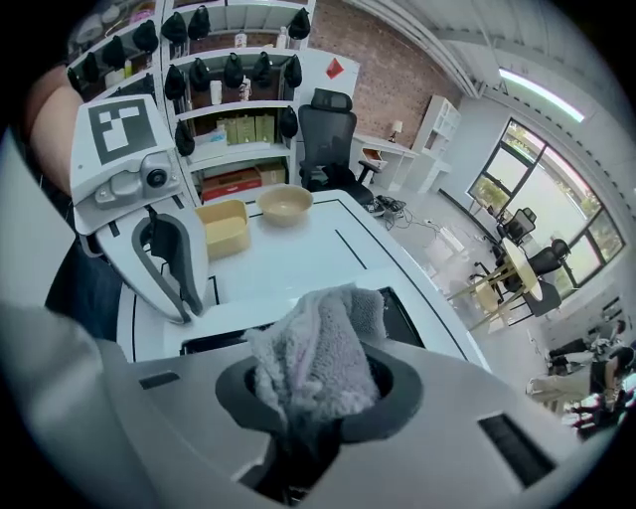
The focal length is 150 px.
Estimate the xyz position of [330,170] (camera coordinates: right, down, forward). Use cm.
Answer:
(8.1, -71.8, 116.0)

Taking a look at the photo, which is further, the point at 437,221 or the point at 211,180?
the point at 437,221

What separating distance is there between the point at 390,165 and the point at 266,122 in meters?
1.967

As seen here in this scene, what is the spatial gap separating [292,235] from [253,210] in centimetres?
12.8

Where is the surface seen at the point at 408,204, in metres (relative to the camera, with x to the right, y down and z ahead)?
(1.492, -0.880, 2.267)

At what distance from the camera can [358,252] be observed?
1.009 feet

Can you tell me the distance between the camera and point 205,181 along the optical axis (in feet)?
4.539

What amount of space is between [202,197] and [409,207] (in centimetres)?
286.5

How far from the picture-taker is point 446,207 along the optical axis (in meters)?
2.652

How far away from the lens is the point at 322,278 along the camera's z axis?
260 mm

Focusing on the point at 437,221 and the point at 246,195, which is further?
the point at 437,221

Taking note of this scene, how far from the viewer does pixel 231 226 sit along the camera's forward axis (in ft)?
0.957

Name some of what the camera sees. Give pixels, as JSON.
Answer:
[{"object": "cloth", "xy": [318, 354]}]

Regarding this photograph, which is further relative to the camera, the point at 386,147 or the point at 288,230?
the point at 386,147

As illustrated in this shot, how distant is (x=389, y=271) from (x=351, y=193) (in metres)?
1.070

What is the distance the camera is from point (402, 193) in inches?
98.18

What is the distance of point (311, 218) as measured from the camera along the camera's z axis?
13.86 inches

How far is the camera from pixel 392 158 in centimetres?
206.2
